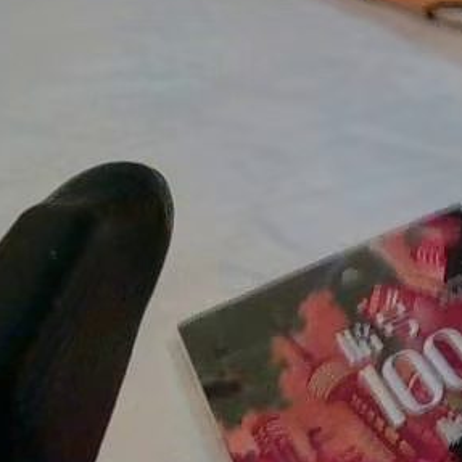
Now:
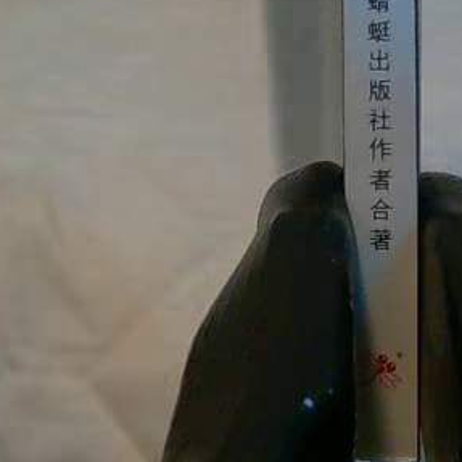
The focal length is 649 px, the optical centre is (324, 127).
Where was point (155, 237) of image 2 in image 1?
out of view
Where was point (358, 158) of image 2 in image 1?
moved
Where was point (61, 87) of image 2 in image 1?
out of view
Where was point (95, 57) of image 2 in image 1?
out of view
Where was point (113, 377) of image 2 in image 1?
out of view
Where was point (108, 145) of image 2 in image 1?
out of view
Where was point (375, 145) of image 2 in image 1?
moved
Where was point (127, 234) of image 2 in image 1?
out of view
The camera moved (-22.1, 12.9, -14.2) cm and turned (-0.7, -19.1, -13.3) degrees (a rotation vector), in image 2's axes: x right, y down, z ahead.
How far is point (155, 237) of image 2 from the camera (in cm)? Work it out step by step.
Same point in image 1: out of view, so can't triangulate
Depth by eye ≈ 32.4 cm
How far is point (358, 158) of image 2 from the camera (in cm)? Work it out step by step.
Same point in image 1: it moved, so can't triangulate
Depth by eye ≈ 7.7 cm
